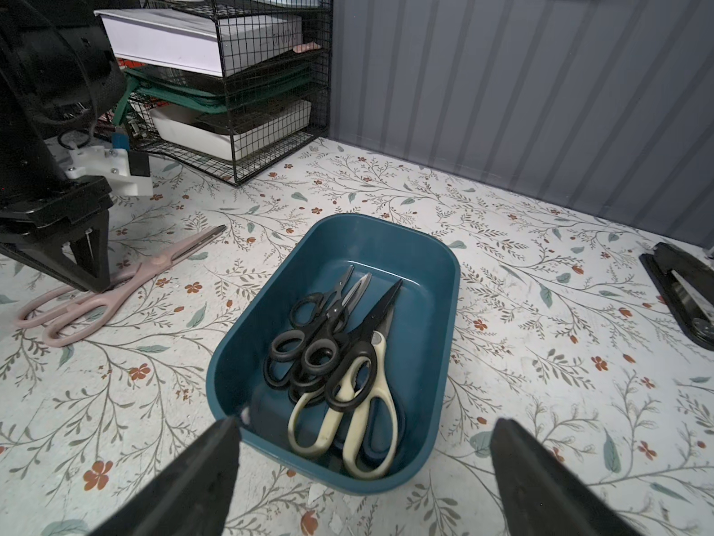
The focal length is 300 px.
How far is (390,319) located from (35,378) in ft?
1.054

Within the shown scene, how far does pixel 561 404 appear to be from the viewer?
28.9 cm

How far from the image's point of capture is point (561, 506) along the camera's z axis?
0.200 ft

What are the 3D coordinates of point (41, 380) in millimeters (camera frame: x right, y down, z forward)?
(-272, 90, 274)

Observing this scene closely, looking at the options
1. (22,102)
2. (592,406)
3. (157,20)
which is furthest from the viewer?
(157,20)

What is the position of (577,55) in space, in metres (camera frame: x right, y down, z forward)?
(0.332, -0.297, 0.434)

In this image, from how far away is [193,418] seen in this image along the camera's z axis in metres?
0.262

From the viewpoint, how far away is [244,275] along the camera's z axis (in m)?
0.378

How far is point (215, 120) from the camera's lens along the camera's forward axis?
456 mm

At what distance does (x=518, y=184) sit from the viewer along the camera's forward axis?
0.573 meters

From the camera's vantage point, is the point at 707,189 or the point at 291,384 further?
the point at 707,189

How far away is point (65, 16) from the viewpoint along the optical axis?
0.753 ft

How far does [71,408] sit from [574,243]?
2.101 ft

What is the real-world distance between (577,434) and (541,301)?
155 millimetres

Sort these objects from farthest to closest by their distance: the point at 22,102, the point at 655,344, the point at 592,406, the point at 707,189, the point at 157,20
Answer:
1. the point at 707,189
2. the point at 157,20
3. the point at 655,344
4. the point at 592,406
5. the point at 22,102

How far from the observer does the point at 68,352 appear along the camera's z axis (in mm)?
294

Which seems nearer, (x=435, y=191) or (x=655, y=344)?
(x=655, y=344)

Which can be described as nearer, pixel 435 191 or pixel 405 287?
pixel 405 287

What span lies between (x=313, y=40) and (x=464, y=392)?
0.613 metres

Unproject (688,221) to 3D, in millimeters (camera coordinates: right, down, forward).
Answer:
(566, -74, 489)

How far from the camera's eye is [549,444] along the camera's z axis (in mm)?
262

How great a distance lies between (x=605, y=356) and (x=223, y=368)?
0.391 m

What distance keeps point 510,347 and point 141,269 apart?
432 mm
